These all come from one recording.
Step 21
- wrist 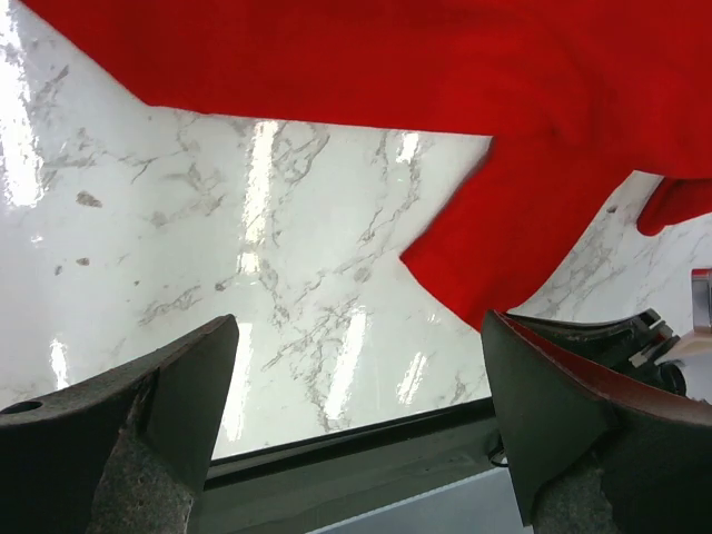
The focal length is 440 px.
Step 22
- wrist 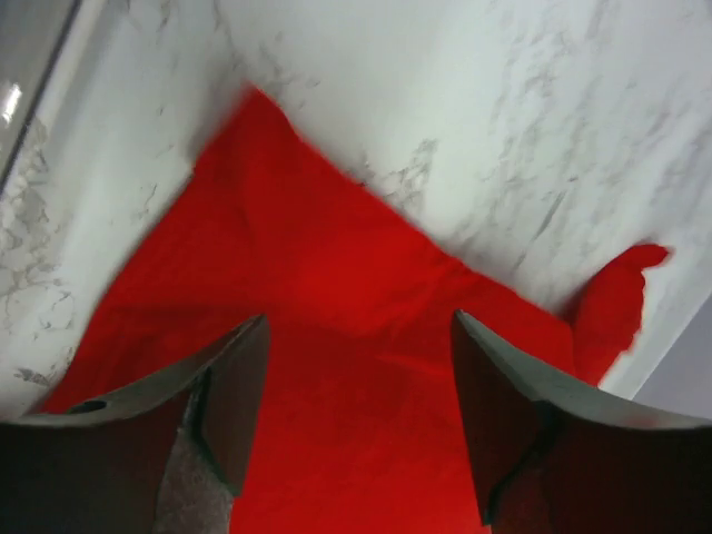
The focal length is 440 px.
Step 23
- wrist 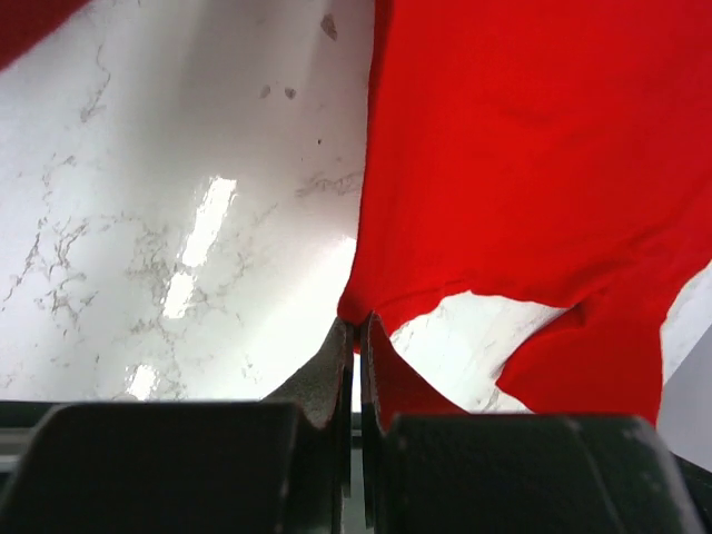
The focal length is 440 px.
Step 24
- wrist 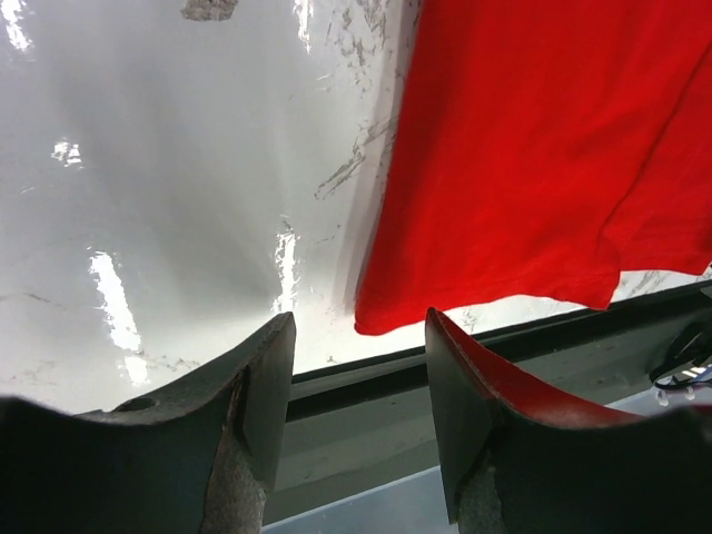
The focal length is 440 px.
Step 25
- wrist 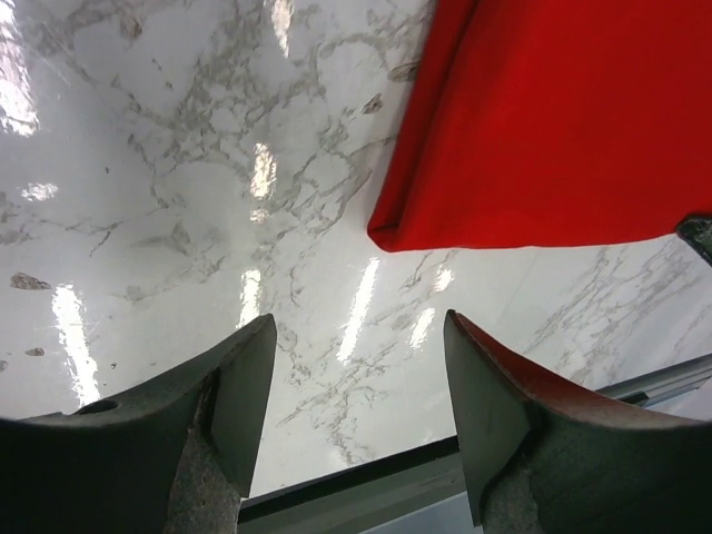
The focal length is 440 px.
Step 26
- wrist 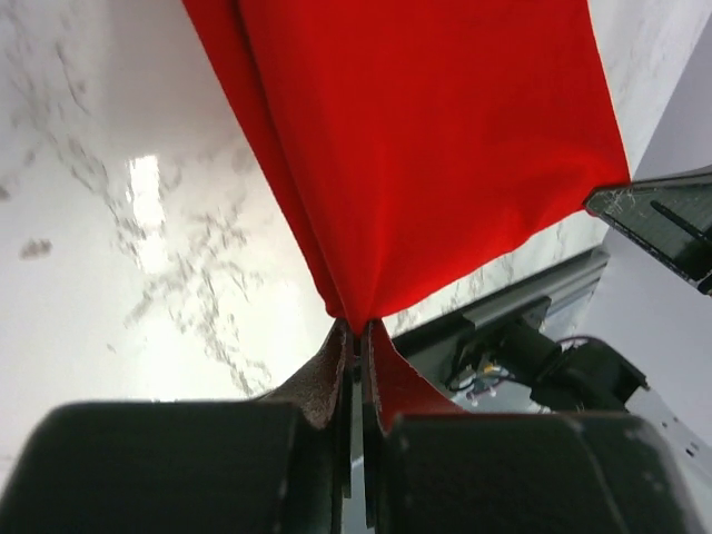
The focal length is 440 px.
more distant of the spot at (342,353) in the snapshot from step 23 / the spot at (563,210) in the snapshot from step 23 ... The spot at (563,210) in the snapshot from step 23
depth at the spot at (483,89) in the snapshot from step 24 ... 12cm
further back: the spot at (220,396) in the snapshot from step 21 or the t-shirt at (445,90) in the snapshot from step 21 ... The t-shirt at (445,90) in the snapshot from step 21
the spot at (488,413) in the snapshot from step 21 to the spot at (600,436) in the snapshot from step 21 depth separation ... 42cm
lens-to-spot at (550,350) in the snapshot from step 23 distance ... 42cm
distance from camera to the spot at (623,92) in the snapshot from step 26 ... 46cm
